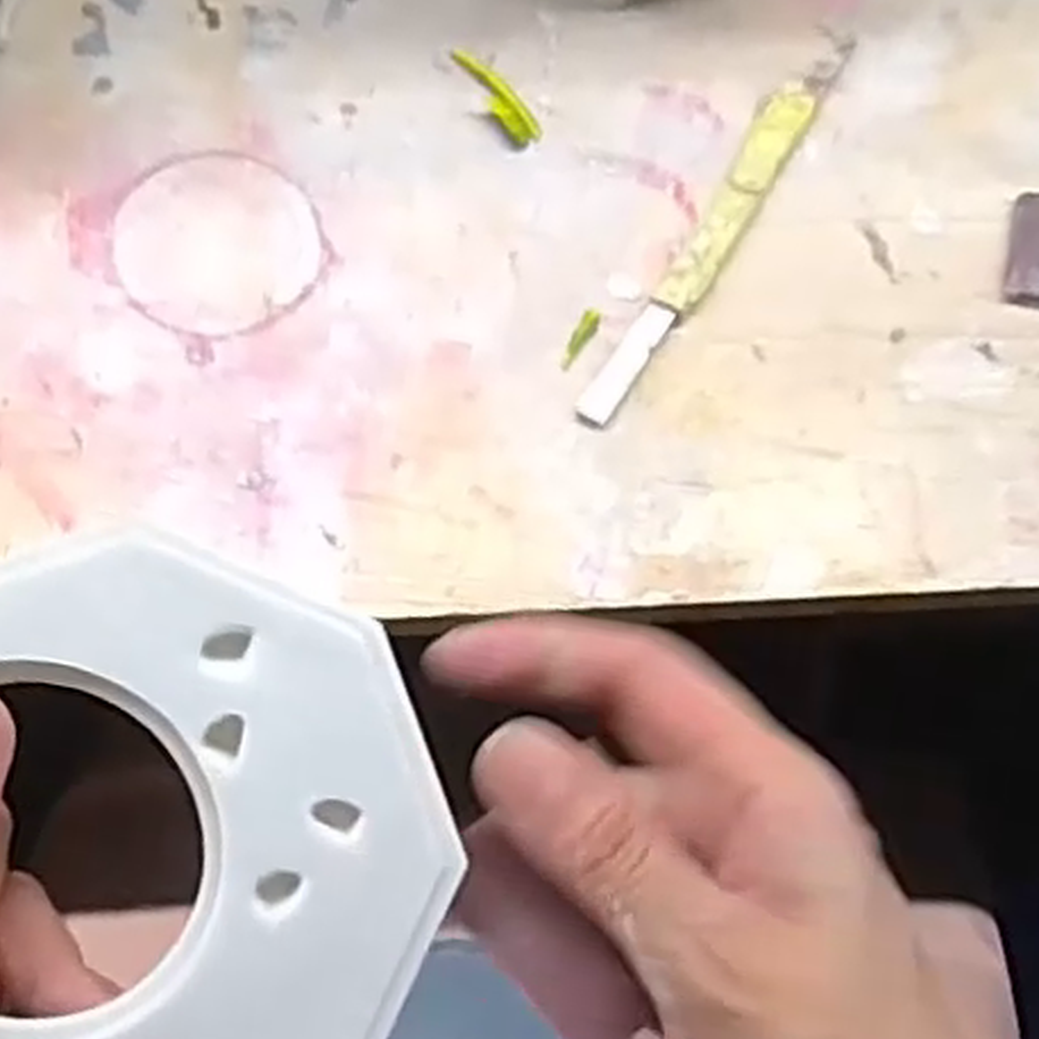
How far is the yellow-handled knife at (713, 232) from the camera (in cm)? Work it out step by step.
Edge pixels: (809, 81), (593, 427)
Actual size parallel to the image plane ≈ 12.5 cm
Size in pixels = √((809 - 593)² + (427 - 81)²) = 408 px
Focal length ≈ 1280 px
Depth = focal length × actual size / size in pixels = 1280 × 12.5 / 408 = 39.2 cm
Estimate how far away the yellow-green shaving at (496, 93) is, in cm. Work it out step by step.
Edge pixels: (454, 50), (531, 146)
Actual size parallel to the image plane ≈ 3.9 cm
Size in pixels = √((531 - 454)² + (146 - 50)²) = 123 px
Depth = focal length × actual size / size in pixels = 1280 × 3.9 / 123 = 40.6 cm
